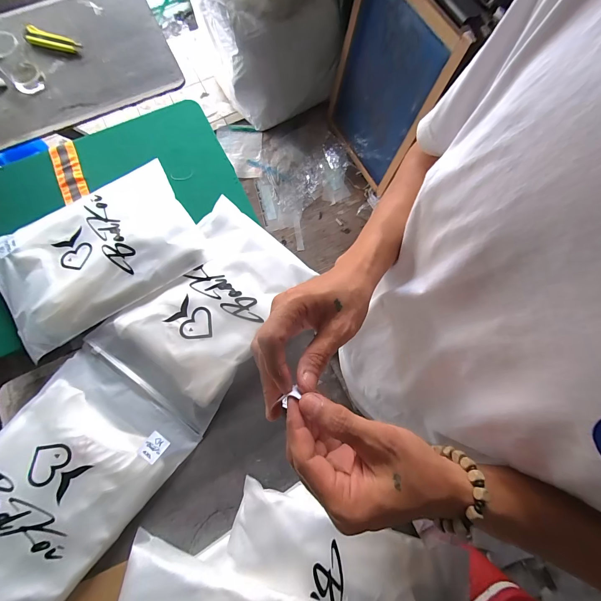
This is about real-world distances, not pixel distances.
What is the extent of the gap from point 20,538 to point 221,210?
1.942 ft

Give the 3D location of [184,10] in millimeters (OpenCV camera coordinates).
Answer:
(-773, -1924, 2020)

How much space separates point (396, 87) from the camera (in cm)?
139.8

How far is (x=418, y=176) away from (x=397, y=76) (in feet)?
4.50

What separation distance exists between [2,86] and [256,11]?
3.193ft

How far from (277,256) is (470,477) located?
1.458ft

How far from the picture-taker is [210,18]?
4.194 feet

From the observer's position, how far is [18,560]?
0.42 meters

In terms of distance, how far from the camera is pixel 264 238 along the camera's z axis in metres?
0.58

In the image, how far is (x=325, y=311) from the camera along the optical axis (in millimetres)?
259

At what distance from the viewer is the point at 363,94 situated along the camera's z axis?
1.42 metres

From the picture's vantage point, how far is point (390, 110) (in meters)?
1.48

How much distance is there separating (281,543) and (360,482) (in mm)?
331

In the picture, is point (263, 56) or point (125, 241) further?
point (263, 56)

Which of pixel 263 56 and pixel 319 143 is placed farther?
pixel 319 143

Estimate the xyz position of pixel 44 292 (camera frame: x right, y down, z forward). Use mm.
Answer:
(-450, -14, 536)

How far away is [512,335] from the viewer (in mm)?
216

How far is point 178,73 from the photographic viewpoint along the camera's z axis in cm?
72.4

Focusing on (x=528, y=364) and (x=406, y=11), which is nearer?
(x=528, y=364)

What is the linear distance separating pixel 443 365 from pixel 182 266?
18.27 inches

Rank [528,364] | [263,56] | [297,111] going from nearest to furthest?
1. [528,364]
2. [263,56]
3. [297,111]

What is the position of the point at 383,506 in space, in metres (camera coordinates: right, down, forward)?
(0.054, 0.135, 0.199)

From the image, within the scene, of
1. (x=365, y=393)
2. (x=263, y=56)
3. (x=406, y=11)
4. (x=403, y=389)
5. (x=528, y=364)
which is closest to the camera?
(x=528, y=364)
